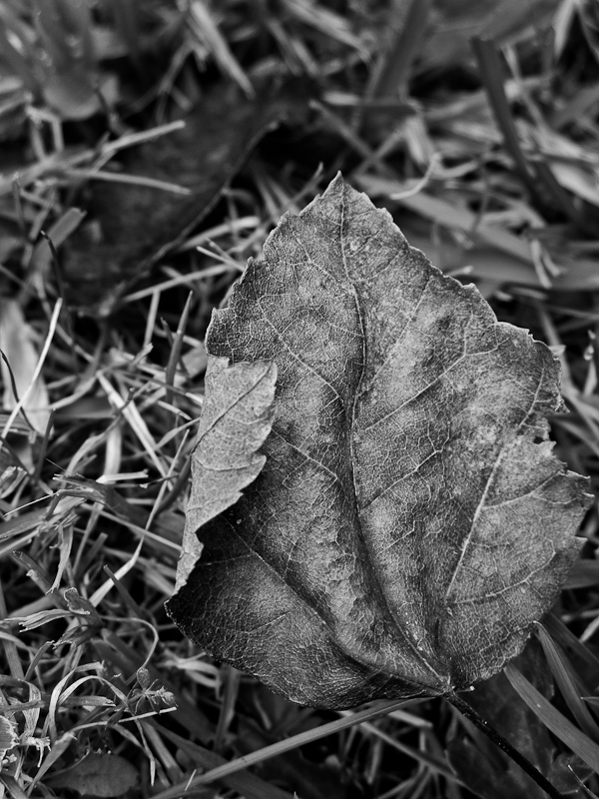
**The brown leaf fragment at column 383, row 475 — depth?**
approx. 14.9 cm

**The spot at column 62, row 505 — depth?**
approx. 16.3 cm

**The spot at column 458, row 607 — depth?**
approx. 15.0 cm

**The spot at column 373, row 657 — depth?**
approx. 14.5 cm

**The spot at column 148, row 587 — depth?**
approx. 17.0 cm

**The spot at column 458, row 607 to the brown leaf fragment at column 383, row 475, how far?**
approx. 2.1 cm

